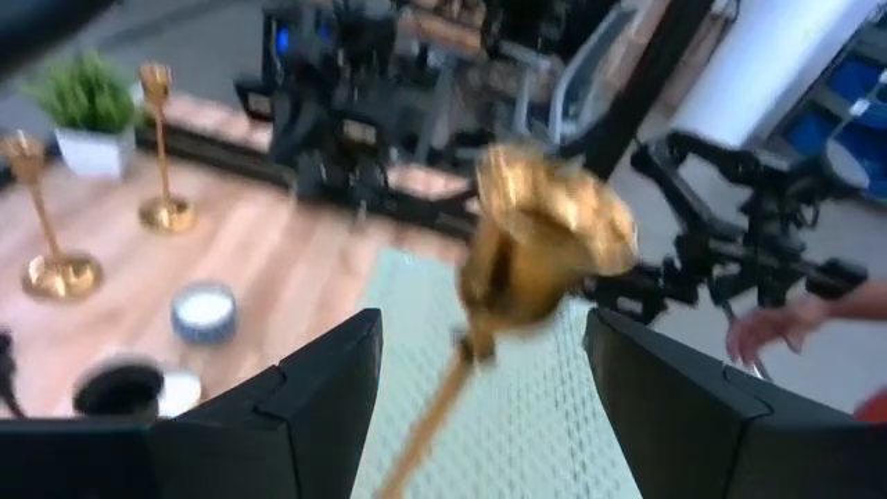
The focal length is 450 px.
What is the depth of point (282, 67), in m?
0.491
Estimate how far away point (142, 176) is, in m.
0.667
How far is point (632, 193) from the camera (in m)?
3.357
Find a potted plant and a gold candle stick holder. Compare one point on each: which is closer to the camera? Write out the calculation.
Potted plant: at (81, 96), depth ~ 55.1 cm
Gold candle stick holder: at (63, 275), depth ~ 49.4 cm
Comparison: 49.4 < 55.1
Closer: gold candle stick holder
